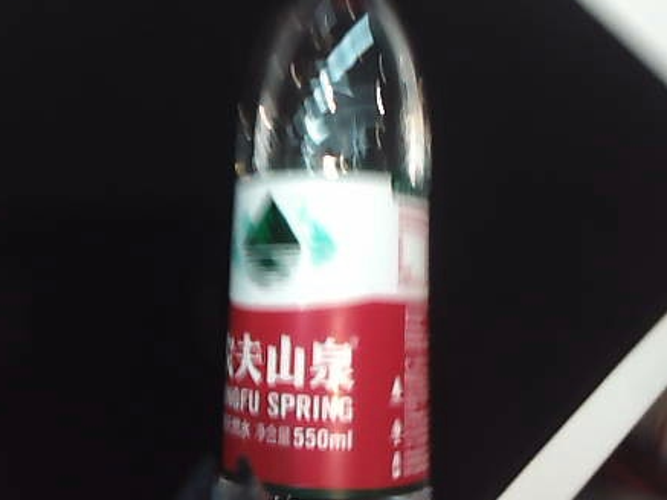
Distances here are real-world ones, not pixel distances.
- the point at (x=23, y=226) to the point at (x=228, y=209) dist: 7.4 cm
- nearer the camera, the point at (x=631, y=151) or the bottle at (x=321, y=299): the bottle at (x=321, y=299)
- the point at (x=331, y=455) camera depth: 19.6 cm
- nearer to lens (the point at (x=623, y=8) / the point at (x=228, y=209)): the point at (x=228, y=209)
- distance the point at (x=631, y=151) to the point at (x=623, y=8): 6.4 cm
